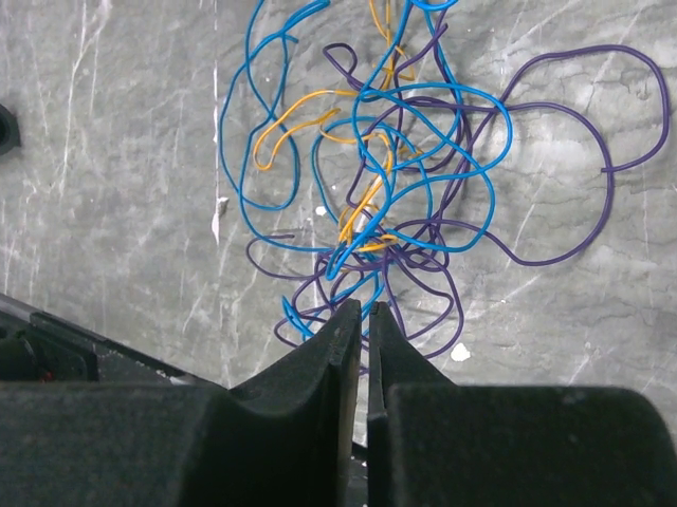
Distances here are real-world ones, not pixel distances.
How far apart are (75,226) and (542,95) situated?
38.7 centimetres

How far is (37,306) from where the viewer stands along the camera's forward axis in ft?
1.575

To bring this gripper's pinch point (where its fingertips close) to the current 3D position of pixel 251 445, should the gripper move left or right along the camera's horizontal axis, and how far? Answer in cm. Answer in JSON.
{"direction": "left", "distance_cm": 1.7}

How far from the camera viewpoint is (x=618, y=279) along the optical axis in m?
0.176

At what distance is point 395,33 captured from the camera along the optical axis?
21.6 cm

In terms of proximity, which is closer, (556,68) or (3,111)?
(556,68)

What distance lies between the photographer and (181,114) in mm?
313

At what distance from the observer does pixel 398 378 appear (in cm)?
8.1

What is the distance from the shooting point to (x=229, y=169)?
0.967ft

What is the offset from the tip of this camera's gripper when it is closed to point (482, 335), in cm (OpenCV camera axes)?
(6.0, 2.1, 6.4)

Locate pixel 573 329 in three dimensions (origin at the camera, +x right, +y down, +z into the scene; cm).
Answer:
(10.1, 3.3, 18.9)

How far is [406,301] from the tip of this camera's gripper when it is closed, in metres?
0.090

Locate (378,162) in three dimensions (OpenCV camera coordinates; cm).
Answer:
(2.0, -4.6, 23.1)

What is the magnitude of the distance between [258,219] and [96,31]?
203mm

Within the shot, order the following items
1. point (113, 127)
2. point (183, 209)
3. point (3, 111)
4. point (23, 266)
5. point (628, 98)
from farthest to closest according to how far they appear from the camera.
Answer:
point (23, 266), point (3, 111), point (113, 127), point (183, 209), point (628, 98)

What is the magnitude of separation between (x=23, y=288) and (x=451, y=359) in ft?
1.500

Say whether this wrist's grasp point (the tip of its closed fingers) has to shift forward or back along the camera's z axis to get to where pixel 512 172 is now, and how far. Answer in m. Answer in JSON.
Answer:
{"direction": "forward", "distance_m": 0.045}

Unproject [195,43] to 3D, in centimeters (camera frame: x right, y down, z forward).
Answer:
(-8.9, -13.2, 29.6)

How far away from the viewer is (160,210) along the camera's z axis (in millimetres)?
342

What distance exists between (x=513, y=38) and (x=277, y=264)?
0.176 meters

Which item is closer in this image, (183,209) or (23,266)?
(183,209)

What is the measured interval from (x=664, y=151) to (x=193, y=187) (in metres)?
0.269

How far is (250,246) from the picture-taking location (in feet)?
0.965

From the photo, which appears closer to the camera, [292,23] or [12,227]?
[292,23]

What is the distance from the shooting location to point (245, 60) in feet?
0.895

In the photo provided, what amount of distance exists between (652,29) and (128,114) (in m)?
0.327

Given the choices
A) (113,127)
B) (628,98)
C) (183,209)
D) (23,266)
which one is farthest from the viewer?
(23,266)
